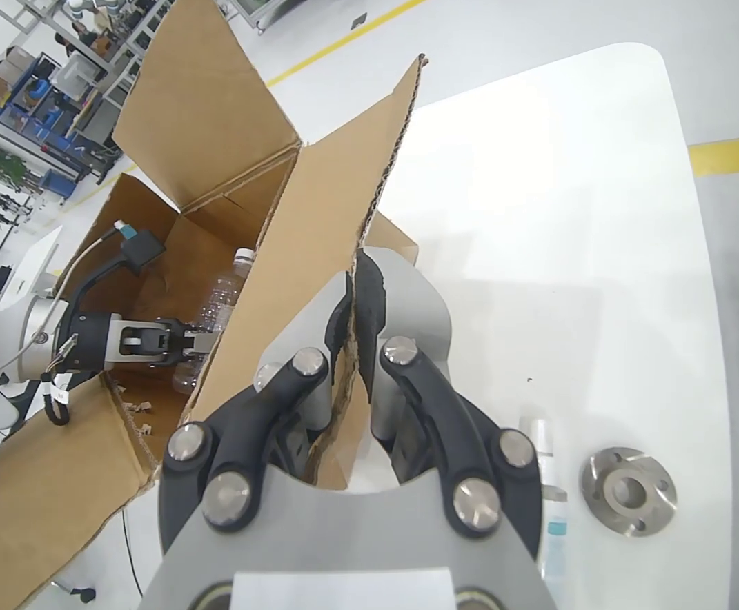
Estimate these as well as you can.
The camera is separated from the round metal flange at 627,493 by 21.4 cm.
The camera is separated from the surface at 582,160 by 31.6 cm.
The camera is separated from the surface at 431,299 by 10.2 cm.
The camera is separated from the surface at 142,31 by 355.6 cm.
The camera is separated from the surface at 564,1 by 116.5 cm.
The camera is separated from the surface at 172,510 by 6.2 cm.
